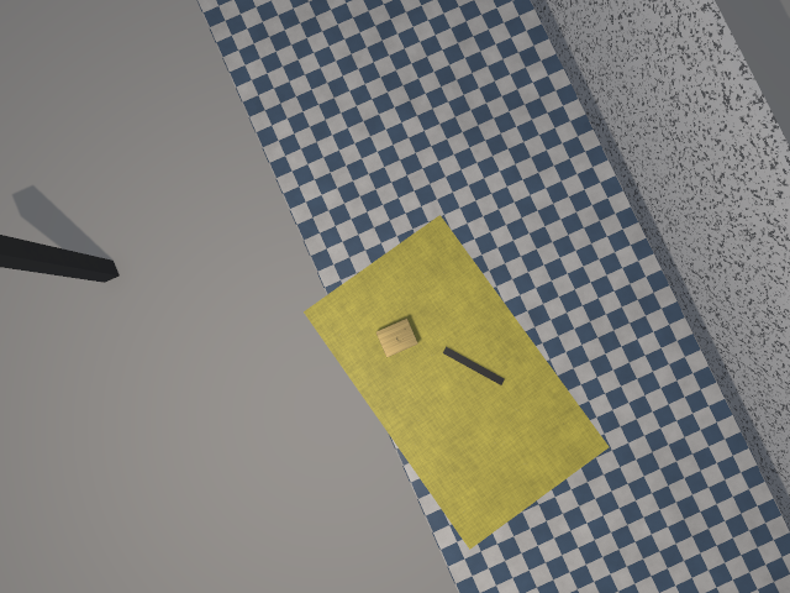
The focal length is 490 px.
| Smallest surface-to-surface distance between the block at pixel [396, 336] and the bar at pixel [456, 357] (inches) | 2.0 |
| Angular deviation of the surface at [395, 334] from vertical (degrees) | 85 |
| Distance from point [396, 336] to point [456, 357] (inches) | 4.8 |
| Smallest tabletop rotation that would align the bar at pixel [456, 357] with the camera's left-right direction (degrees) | 29 |
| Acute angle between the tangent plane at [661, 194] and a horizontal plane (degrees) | 90 |
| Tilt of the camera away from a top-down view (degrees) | 4 |
